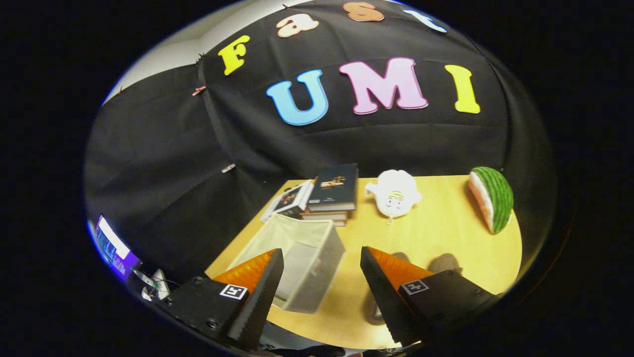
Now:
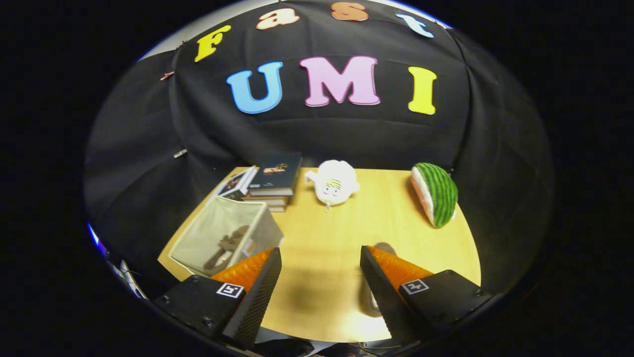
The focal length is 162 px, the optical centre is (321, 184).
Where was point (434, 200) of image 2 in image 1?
[494, 206]
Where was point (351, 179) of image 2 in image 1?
[412, 189]
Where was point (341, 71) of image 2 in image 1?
[383, 75]
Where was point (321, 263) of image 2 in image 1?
hidden
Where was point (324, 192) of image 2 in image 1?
[387, 205]
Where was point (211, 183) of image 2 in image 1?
[263, 197]
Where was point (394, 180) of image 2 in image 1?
[452, 187]
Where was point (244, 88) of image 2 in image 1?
[287, 99]
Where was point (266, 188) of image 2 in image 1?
[326, 203]
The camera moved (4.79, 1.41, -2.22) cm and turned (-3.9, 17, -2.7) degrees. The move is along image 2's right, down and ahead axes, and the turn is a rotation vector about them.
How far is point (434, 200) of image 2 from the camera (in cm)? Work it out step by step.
In image 1: (494, 206)
Lens distortion: too large to triangulate
Estimated depth ≈ 41.5 cm
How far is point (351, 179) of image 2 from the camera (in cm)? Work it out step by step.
In image 1: (412, 189)
Lens distortion: too large to triangulate
Estimated depth ≈ 57.8 cm
